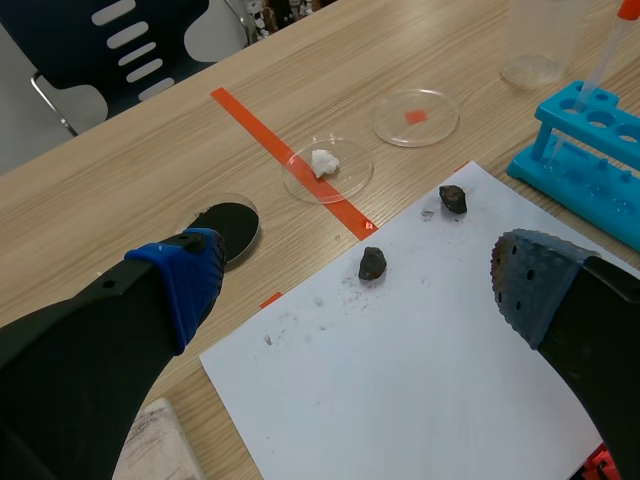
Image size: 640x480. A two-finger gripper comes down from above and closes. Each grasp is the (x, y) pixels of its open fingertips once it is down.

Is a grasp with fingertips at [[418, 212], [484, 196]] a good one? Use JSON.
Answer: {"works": true}

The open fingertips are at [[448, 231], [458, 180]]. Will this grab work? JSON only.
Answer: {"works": true}

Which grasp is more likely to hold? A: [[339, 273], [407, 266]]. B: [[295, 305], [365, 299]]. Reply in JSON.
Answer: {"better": "A", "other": "misses"}

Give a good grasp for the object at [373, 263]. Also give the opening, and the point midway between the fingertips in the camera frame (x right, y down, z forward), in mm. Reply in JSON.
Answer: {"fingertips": [[347, 268], [399, 265]], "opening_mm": 41, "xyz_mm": [40, 16, 318]}

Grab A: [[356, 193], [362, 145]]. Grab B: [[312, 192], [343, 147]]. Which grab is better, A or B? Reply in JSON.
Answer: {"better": "B", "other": "misses"}

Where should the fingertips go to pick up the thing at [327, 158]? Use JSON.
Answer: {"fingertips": [[301, 172], [348, 162]]}

